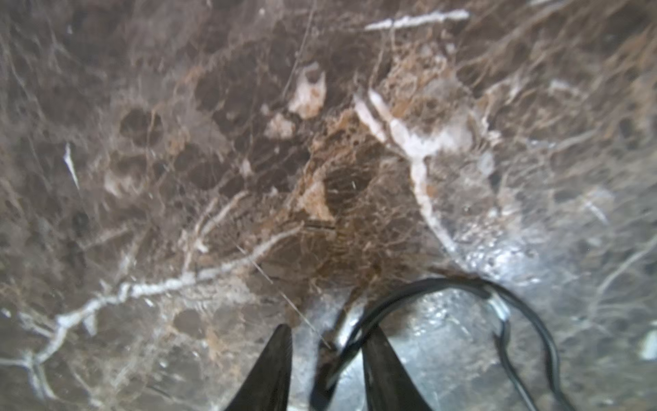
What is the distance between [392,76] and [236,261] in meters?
0.090

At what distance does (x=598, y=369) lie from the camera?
8.6cm

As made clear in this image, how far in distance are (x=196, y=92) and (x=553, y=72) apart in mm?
118

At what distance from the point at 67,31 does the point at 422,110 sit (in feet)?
0.447

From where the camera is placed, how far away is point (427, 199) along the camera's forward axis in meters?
0.082

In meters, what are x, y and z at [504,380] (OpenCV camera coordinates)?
(0.071, 0.067, 0.092)

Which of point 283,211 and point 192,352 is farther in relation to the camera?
point 192,352

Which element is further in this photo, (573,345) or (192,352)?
(192,352)

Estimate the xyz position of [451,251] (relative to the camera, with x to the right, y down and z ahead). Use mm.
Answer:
(45, 17, 85)

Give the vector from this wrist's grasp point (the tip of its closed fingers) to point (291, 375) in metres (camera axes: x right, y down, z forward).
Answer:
(-0.016, 0.025, 0.013)

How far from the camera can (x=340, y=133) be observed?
0.082 metres

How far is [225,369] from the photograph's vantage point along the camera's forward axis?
0.371 ft

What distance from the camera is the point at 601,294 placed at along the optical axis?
8.0 centimetres

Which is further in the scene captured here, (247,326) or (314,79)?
(247,326)

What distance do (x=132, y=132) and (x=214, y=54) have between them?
0.047m

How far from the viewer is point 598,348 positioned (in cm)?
8.4

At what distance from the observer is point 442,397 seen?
98 mm

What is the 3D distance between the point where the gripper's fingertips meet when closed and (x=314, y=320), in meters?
0.008

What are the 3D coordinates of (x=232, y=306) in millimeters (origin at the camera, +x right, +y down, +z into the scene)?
(-44, 44, 105)

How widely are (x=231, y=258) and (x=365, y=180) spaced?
0.213 ft

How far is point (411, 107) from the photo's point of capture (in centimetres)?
7.6

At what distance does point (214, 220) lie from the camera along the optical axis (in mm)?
97

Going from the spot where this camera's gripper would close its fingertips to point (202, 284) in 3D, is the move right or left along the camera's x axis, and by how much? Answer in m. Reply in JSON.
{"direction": "left", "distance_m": 0.056}

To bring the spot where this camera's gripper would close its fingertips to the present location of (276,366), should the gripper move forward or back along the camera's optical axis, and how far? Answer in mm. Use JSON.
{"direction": "back", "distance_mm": 25}

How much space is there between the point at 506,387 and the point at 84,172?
7.79 inches
